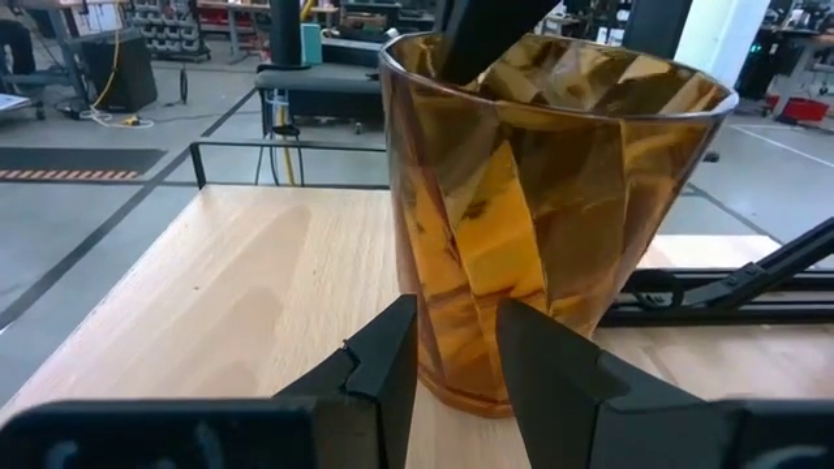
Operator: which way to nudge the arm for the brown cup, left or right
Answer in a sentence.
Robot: With the gripper as reference, the brown cup sits to the right.
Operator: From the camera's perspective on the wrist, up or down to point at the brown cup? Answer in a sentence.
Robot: Going by the hand-eye camera, the hand must shift toward the brown cup up.
